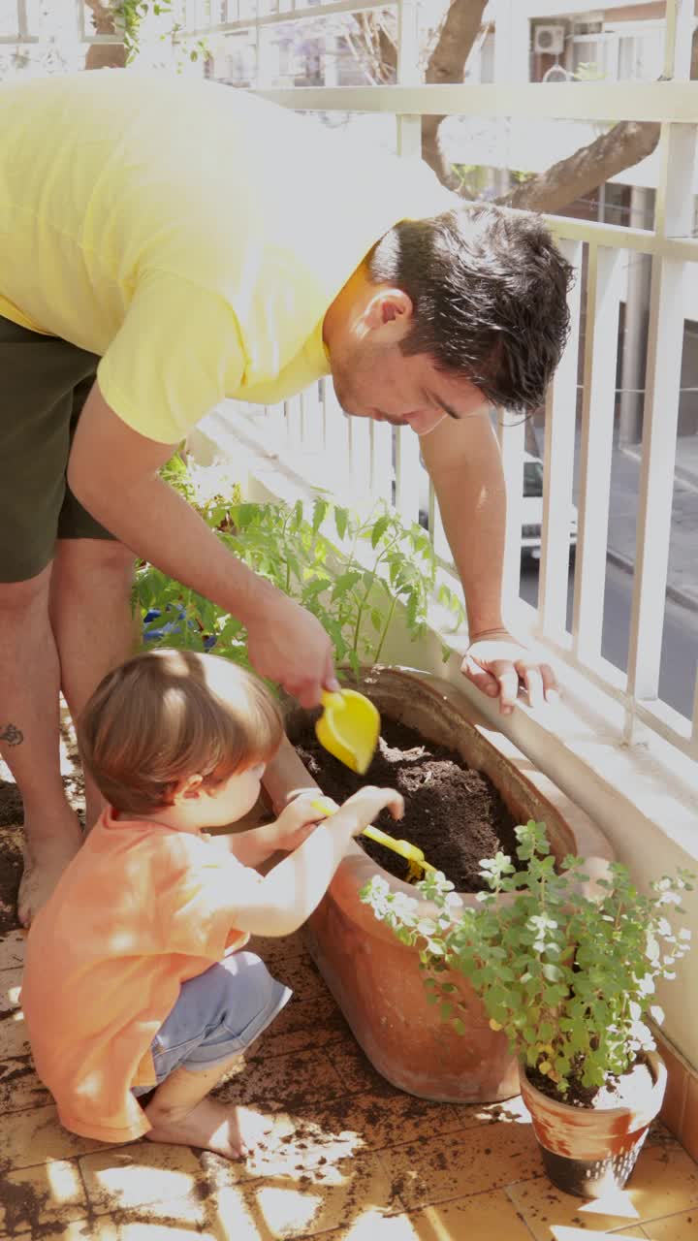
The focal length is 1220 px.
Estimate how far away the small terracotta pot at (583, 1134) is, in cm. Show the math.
Edges: (657, 1053), (557, 1187)
Actual size: about 22.1 cm
Apparent size = sqrt((657 - 557)^2 + (1187 - 1053)^2) = 167 px
Depth = focal length * actual size / apparent size = 1220 * 22.1 / 167 = 161.4 cm
